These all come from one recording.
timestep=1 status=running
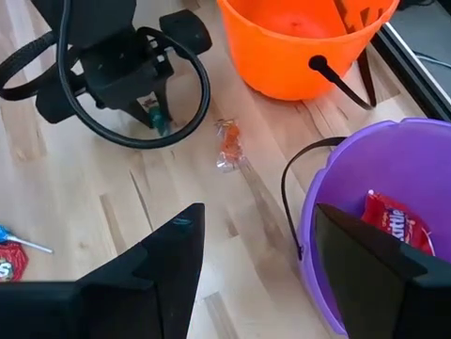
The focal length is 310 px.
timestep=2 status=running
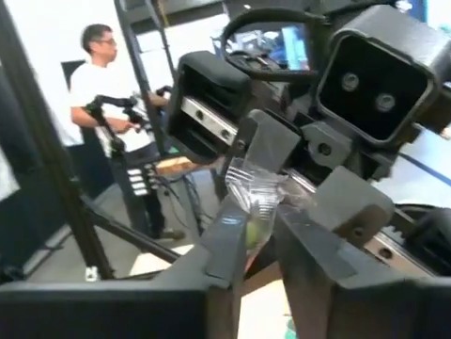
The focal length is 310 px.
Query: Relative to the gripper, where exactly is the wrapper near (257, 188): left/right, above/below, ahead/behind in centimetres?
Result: left: 0.3, then up: 0.2, then forward: 2.0
